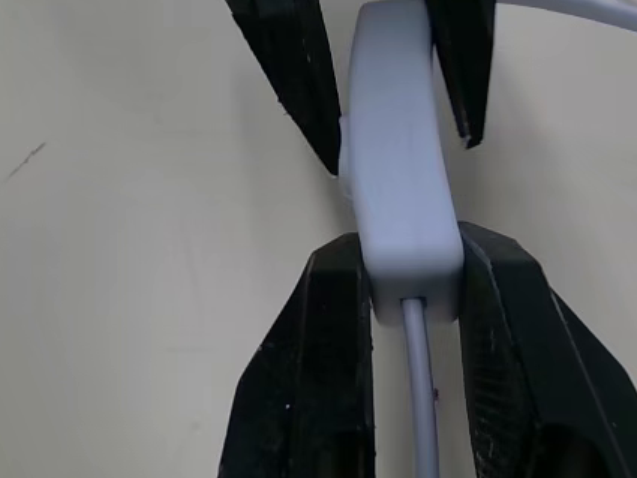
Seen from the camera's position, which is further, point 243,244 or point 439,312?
point 243,244

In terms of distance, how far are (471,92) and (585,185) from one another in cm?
11.2

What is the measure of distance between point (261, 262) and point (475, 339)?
0.350ft

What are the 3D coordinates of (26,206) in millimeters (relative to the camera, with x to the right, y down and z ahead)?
(-92, -11, 190)

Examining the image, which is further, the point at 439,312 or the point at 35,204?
the point at 35,204

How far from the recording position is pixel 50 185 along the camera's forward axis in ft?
0.632

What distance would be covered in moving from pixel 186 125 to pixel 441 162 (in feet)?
0.425

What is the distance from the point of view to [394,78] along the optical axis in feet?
0.332

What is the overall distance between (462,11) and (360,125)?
0.025 metres

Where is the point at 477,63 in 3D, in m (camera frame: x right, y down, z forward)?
(0.027, -0.030, 0.096)

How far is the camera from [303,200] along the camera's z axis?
186 mm

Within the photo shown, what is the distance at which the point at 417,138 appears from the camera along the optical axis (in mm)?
93

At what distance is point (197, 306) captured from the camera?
17.2cm

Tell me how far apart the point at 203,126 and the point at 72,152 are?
44 millimetres

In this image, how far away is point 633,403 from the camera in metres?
0.062

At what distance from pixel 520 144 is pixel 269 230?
0.090m

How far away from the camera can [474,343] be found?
0.257 ft

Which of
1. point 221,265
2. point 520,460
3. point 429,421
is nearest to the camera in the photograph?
point 520,460

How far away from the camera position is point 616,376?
6.4 centimetres

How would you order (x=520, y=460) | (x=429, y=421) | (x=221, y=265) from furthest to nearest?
(x=221, y=265)
(x=429, y=421)
(x=520, y=460)

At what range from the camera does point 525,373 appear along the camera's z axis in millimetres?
63

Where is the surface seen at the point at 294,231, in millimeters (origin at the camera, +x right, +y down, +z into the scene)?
(-7, -3, 181)
